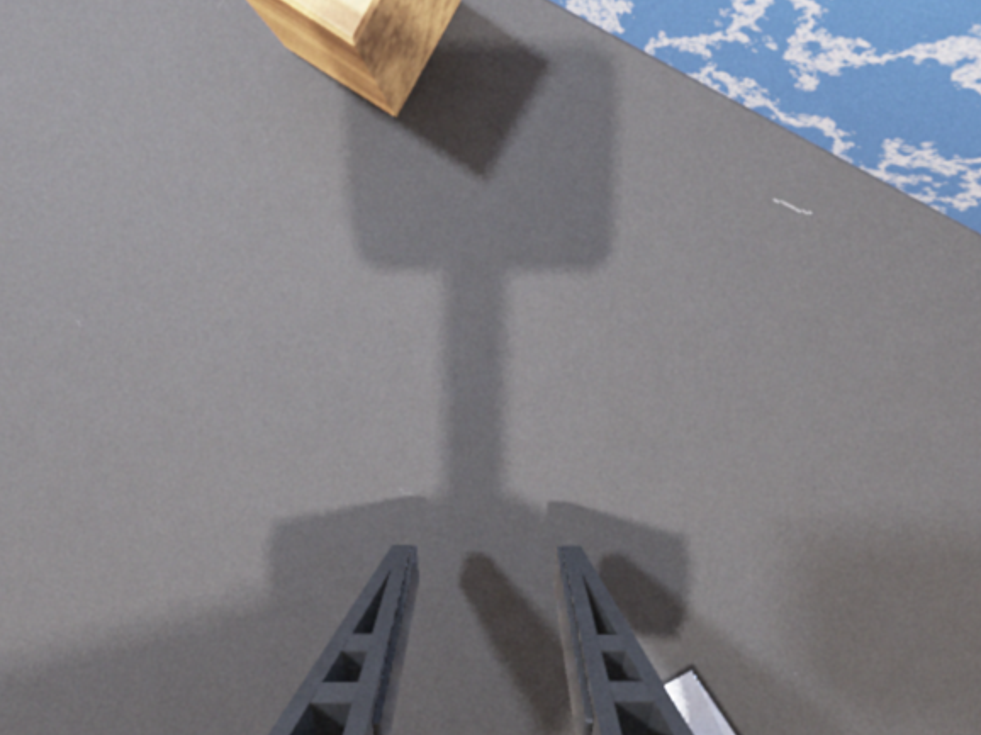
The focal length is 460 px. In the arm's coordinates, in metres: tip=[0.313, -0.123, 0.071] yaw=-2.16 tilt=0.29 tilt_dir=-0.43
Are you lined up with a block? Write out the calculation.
Block: pixel (357, 21)
Where the gripper would land: (490, 527)
Gap right in the image ≈ -0.027 m
Gap up in the image ≈ 0.120 m
Image right, in the arm's axes = (cos(yaw), sin(yaw)) = (cos(-2.16), sin(-2.16)) = (-0.556, -0.831)
Image up, in the arm's axes = (-sin(yaw), cos(yaw)) = (0.831, -0.556)
Move = gap right × image right + gap up × image up = -0.027 × (-0.556, -0.831) + 0.120 × (0.831, -0.556) = (0.115, -0.044) m
Target = tip + move = (0.313, -0.123) + (0.115, -0.044) = (0.428, -0.167) m
Length of the move = √(0.115² + (-0.044)²) = 0.123 m
Lined up (within 0.02 m)? 0.123 ≥ 0.02, so no
